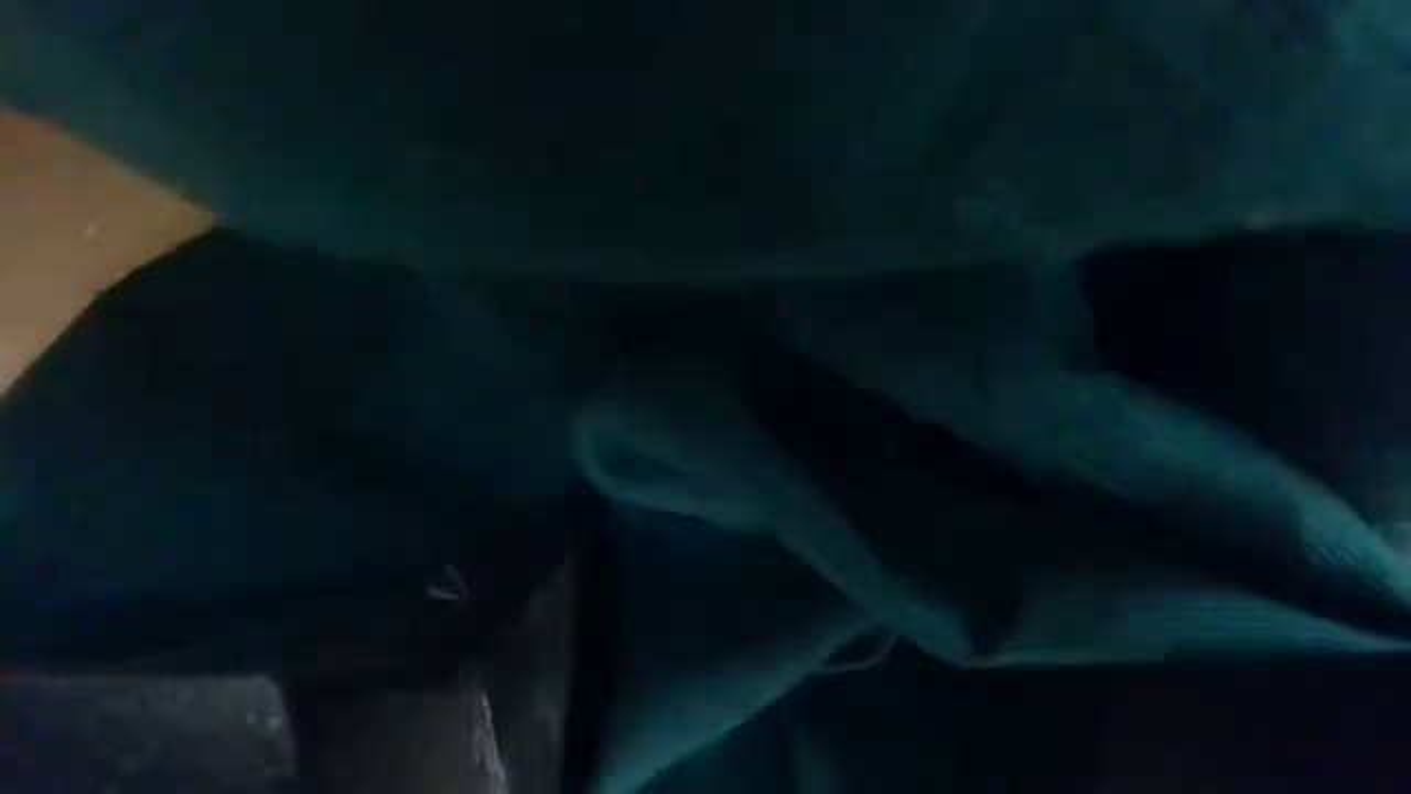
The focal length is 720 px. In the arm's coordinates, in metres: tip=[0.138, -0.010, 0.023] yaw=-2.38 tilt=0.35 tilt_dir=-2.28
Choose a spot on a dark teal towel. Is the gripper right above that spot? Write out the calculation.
Dark teal towel: pixel (882, 530)
Where the gripper would land: (772, 519)
Error right in the picture: about 0.001 m
Error up in the picture: about 0.011 m
Picture right, in the arm's axes = (cos(yaw), sin(yaw)) = (cos(-2.38), sin(-2.38)) = (-0.724, -0.690)
Picture up, in the arm's axes = (-sin(yaw), cos(yaw)) = (0.690, -0.724)
Move = error right * picture right + error up * picture up = 0.001 * (-0.724, -0.690) + 0.011 * (0.690, -0.724) = (0.007, -0.009) m
Target = tip + move = (0.138, -0.010) + (0.007, -0.009) = (0.145, -0.019) m
Length of the move = sqrt(0.007^2 + (-0.009)^2) = 0.011 m
Lined up (within 0.02 m)? 0.011 < 0.02, so yes
